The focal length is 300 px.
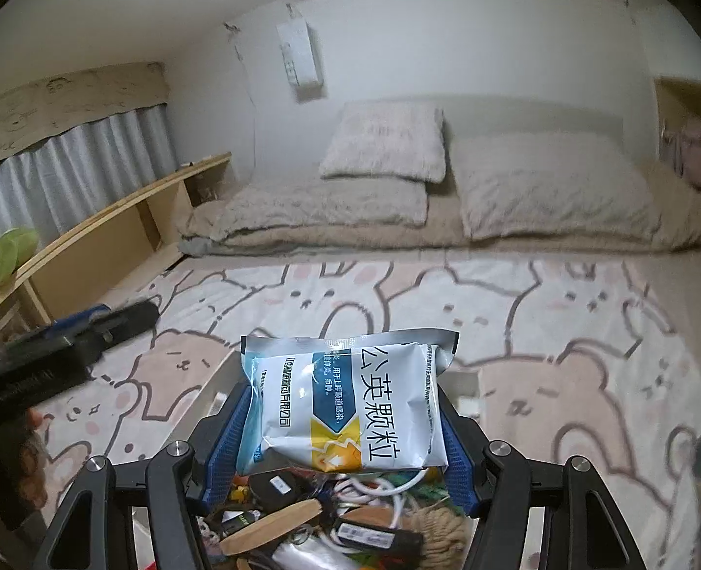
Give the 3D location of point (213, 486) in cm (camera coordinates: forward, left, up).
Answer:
(6.0, 3.6, -5.3)

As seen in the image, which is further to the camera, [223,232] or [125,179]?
[125,179]

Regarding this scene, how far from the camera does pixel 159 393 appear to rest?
0.464 m

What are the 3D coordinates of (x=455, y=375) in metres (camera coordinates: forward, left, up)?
(0.287, -0.109, -0.091)

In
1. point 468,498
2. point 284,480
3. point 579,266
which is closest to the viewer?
point 468,498

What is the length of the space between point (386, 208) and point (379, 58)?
0.640 metres

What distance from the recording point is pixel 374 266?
710 millimetres

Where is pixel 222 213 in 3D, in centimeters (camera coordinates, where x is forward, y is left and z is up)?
(91.5, 41.7, 24.3)

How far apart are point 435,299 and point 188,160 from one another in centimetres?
139.2

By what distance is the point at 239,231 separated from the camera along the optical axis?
89.2 cm

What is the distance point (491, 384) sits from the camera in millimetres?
384

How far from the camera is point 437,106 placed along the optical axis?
3.048 ft

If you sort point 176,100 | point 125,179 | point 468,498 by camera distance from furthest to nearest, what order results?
point 176,100 > point 125,179 > point 468,498

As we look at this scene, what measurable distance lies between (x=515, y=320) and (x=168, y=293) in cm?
87.9

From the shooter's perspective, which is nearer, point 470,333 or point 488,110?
point 470,333

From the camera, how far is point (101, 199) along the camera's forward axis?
2.812 ft

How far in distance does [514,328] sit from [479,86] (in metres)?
0.906

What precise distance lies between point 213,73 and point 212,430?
148.0cm

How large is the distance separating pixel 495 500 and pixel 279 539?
0.228 m

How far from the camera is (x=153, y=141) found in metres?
1.099

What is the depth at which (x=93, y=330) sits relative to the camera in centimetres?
9.8

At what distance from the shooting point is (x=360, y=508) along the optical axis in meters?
0.214

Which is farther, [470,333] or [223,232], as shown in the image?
[223,232]
